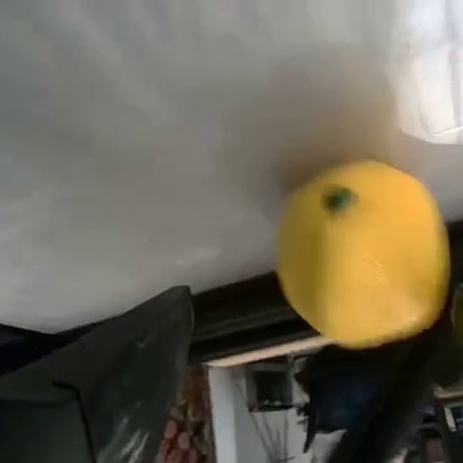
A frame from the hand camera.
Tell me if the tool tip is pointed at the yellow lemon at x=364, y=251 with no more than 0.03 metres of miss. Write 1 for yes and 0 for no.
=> 1
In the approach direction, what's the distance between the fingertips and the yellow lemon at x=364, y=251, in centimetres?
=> Approx. 0.7 centimetres
